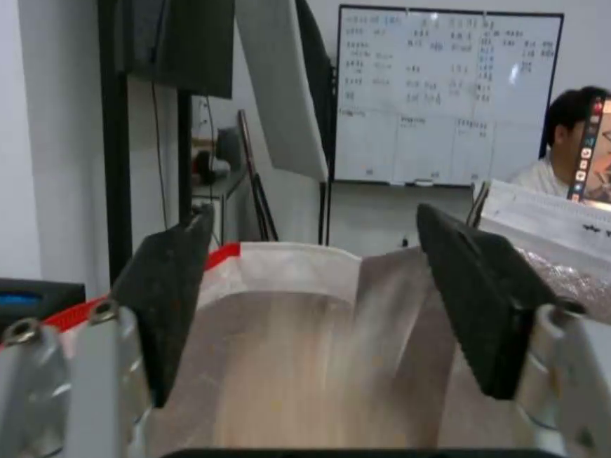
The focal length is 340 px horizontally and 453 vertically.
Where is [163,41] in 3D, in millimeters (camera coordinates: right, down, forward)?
(-311, -308, 736)

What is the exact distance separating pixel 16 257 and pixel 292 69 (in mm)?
1148

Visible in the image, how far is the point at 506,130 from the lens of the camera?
2.77 m

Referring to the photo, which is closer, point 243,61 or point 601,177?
point 601,177

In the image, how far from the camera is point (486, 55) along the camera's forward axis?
2.63 m

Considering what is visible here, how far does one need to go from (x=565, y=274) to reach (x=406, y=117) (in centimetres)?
260.5

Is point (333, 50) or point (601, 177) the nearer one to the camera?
point (601, 177)

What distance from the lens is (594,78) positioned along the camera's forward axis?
276.2 centimetres

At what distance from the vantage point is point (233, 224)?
2.29 metres

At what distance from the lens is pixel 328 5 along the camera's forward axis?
257.3 centimetres

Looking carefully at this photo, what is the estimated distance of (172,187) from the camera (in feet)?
4.42

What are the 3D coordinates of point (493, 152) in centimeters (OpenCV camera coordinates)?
(151.2, -46.2, 278.9)

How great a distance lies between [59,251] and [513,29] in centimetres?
307.9

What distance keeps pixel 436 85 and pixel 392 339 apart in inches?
106.02

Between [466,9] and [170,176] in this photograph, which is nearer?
[170,176]

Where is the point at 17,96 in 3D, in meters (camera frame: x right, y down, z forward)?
(-0.523, -0.181, 0.598)

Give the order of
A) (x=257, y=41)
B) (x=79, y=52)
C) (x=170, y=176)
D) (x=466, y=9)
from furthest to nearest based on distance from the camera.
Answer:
(x=466, y=9), (x=257, y=41), (x=170, y=176), (x=79, y=52)

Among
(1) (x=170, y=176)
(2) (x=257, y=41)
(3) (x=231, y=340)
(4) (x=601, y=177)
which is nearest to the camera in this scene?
(3) (x=231, y=340)

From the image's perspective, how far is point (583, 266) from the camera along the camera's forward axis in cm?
22.4

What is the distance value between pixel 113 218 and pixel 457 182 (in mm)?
2627

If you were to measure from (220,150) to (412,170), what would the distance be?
1.48 meters

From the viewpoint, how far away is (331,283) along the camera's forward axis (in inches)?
10.67

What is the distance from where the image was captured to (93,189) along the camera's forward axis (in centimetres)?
81.2
